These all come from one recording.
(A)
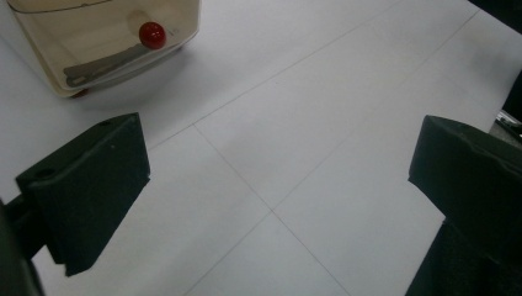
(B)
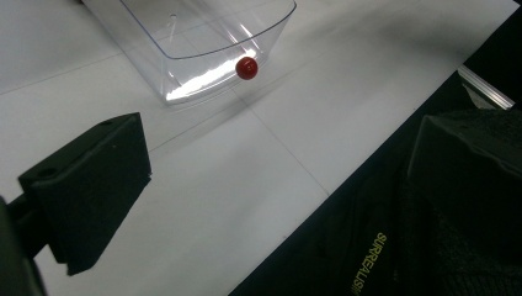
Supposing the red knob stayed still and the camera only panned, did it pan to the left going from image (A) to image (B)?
yes

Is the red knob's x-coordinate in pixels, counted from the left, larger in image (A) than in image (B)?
no

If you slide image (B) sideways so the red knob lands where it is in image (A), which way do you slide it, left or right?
left

